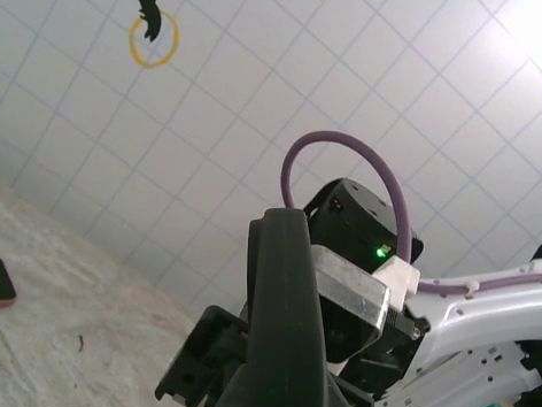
In camera coordinates, the spot at pixel (524, 114) has a depth of 68.2 centimeters.
The spot at pixel (32, 378) appears at a camera distance of 45.2 centimeters.
The z-distance from the camera to the spot at pixel (223, 60) is 66.0 centimeters.
Between the spot at pixel (513, 314) and the spot at pixel (272, 158), the one lying at greater depth is the spot at pixel (272, 158).
